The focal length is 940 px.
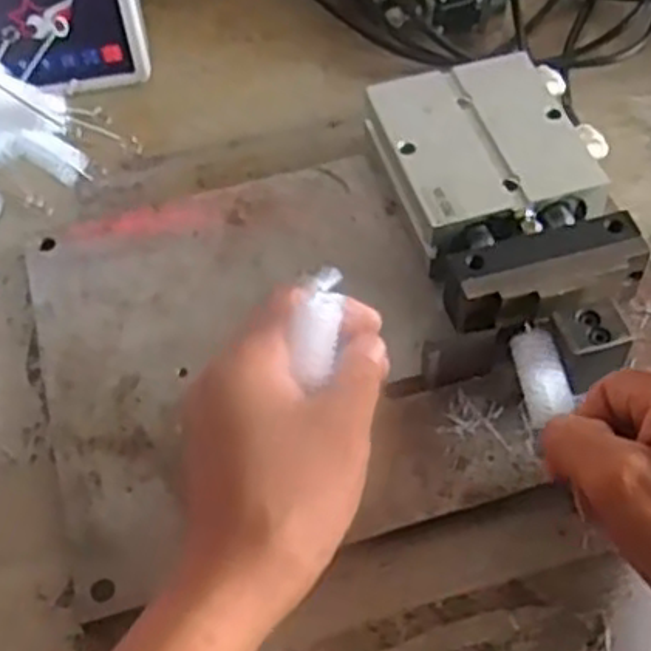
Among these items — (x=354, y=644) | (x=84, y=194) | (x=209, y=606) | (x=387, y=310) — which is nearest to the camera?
(x=209, y=606)

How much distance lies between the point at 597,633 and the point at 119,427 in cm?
23.3

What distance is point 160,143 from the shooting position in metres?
0.58

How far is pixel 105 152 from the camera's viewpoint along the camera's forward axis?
1.895 ft

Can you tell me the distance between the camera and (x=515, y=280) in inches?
17.27

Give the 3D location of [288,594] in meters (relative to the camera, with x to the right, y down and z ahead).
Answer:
(-0.014, 0.100, 0.351)

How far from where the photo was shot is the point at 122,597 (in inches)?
15.85

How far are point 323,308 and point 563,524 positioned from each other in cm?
14.9

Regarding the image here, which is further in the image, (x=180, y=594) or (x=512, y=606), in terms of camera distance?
(x=512, y=606)

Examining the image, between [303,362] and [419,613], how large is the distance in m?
0.12

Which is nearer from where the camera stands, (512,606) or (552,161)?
(512,606)

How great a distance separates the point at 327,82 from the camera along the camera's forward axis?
61.2 centimetres

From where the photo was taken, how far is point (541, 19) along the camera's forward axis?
2.085 feet

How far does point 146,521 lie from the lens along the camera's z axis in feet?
1.38

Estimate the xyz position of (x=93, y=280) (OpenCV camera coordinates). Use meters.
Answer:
(-0.123, -0.024, 0.503)

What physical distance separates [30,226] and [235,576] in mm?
279

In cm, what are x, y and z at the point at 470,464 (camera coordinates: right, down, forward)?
(6.6, 6.3, 42.8)

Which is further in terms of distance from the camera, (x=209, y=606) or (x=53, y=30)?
(x=53, y=30)

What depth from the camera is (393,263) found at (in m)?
0.50

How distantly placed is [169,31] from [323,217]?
0.21 metres

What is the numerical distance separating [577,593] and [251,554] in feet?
0.50

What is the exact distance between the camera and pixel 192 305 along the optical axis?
492mm

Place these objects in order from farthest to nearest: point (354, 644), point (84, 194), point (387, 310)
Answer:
1. point (84, 194)
2. point (387, 310)
3. point (354, 644)
